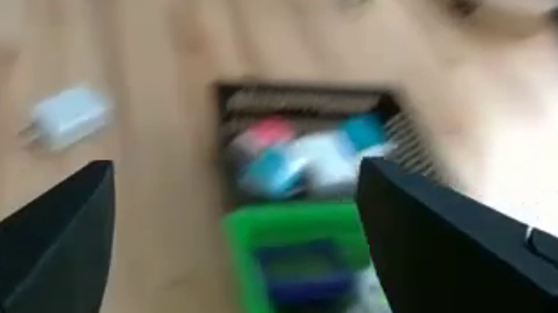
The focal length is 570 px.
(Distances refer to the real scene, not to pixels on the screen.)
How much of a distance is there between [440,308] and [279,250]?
0.900 feet

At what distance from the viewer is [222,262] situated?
38.0cm

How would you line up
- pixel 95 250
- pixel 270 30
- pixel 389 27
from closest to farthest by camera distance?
1. pixel 95 250
2. pixel 270 30
3. pixel 389 27

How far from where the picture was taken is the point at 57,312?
0.238 feet

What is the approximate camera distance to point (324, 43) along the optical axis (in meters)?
0.58

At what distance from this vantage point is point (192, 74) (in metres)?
0.50

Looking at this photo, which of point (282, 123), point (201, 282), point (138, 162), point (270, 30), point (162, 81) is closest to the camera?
point (201, 282)

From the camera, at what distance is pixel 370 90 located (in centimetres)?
45.8

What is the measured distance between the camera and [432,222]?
8.6cm

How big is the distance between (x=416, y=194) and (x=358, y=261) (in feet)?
1.02

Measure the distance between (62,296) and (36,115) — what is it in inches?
13.88

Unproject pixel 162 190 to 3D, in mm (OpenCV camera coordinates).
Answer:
(-83, 24, 404)

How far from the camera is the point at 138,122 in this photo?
44.3cm

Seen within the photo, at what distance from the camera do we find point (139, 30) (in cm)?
52.0

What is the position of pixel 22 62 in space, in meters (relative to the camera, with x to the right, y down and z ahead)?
(-0.214, -0.077, 0.452)

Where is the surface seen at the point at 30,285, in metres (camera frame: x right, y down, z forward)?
(-0.028, 0.015, 0.063)

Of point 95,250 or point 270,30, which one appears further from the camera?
point 270,30

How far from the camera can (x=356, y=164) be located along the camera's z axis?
0.43m

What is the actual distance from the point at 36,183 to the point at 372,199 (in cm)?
32.7

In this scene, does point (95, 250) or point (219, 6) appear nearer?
point (95, 250)

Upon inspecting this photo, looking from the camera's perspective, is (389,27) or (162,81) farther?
(389,27)

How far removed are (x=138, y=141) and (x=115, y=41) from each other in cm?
12.5
